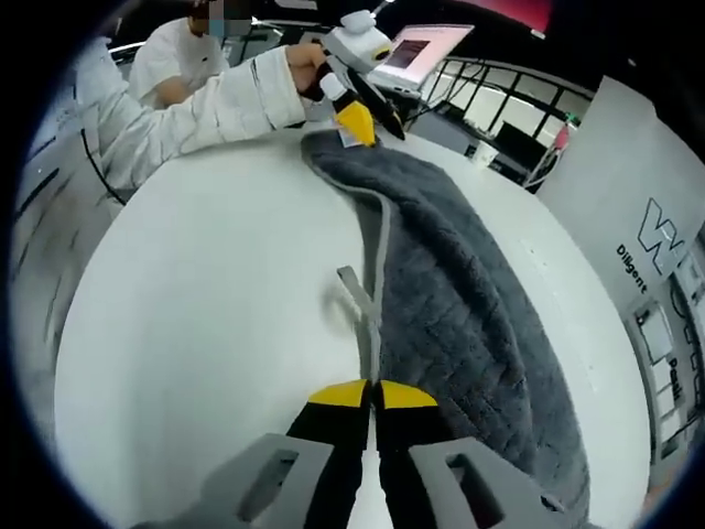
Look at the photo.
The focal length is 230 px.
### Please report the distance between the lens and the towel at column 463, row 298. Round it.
7 inches

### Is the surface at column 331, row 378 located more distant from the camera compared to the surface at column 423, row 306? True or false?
false

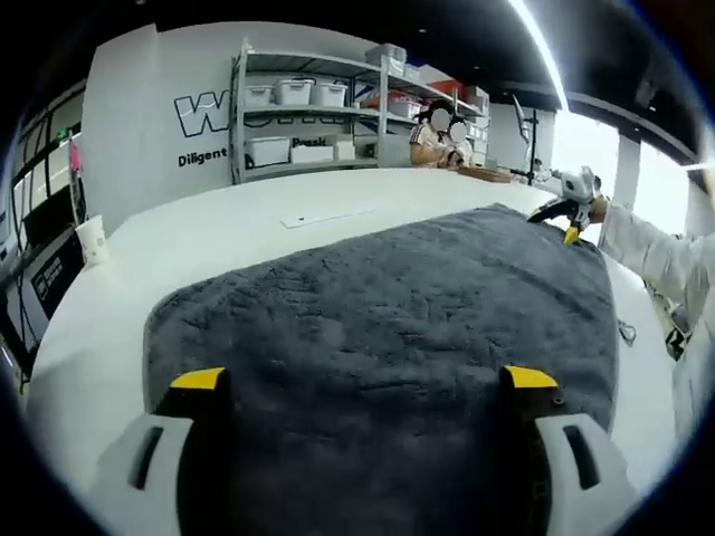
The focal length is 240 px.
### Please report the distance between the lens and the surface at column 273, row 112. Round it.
66 inches

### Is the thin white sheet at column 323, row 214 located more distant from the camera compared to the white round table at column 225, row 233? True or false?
true

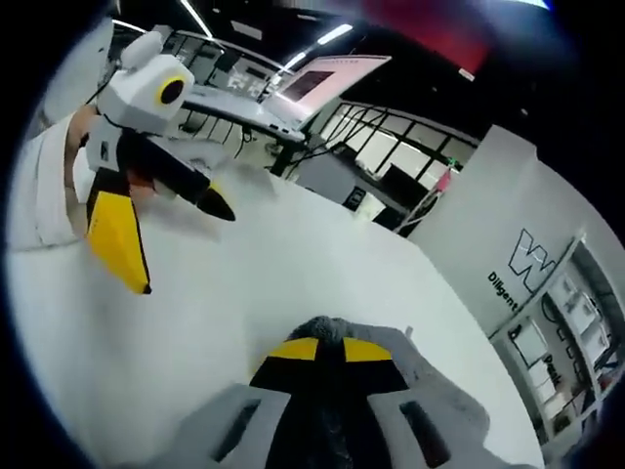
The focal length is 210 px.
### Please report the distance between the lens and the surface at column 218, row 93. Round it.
13 inches

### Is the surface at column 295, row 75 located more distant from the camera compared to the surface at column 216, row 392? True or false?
true

